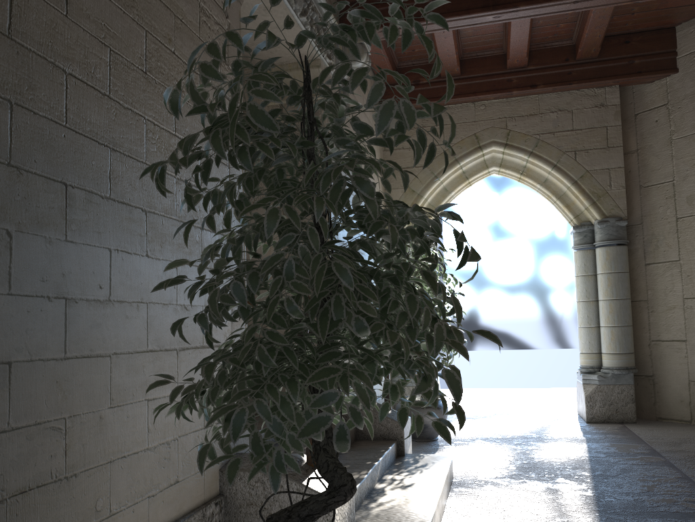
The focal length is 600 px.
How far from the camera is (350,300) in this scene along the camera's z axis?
1.15 meters

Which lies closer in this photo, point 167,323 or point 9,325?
point 9,325

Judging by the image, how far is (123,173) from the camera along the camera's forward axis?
1.65 meters

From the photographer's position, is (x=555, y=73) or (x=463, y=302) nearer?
(x=555, y=73)

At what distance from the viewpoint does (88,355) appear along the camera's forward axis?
58.1 inches

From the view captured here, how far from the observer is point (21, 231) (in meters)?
1.28

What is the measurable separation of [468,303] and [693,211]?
287 cm

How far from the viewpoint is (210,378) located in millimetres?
1080

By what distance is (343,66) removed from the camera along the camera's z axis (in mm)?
1195

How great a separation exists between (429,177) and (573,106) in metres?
1.40

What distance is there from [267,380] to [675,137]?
16.8 ft

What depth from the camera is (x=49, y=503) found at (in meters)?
1.33

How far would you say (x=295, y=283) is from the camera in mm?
1118

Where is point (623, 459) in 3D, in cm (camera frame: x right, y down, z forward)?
(173, 107, 376)

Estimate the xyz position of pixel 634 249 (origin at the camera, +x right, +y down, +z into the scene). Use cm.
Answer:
(257, -36, 539)

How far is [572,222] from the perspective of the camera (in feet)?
18.1

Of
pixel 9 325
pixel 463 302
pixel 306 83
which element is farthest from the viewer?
pixel 463 302

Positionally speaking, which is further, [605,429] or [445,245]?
[445,245]

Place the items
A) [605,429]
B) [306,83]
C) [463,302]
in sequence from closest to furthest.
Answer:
[306,83] → [605,429] → [463,302]

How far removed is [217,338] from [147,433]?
52 cm

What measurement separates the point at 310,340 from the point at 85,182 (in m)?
0.69

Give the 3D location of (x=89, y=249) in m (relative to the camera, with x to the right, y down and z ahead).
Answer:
(-0.64, -0.10, 1.50)

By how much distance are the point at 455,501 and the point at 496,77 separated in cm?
392
